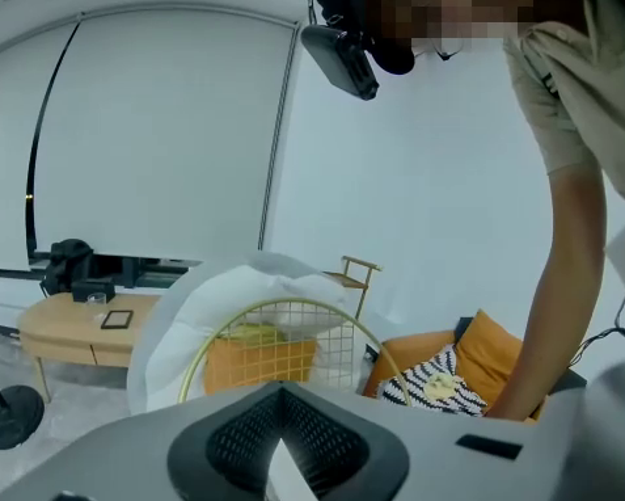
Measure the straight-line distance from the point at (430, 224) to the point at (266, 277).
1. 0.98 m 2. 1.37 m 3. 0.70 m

2.

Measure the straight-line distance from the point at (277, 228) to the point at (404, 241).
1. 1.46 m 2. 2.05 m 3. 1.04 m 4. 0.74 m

3.

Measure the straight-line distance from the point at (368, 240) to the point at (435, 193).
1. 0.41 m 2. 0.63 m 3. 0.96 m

2.

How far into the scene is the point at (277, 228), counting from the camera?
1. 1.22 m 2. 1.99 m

1.

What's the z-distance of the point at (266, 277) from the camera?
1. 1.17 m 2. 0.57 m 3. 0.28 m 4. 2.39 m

2.

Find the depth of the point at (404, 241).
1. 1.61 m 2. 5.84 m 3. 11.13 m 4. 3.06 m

1.

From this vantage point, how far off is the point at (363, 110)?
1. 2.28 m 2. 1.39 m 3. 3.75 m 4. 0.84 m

2.

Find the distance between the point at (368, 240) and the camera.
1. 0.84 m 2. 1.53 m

2.

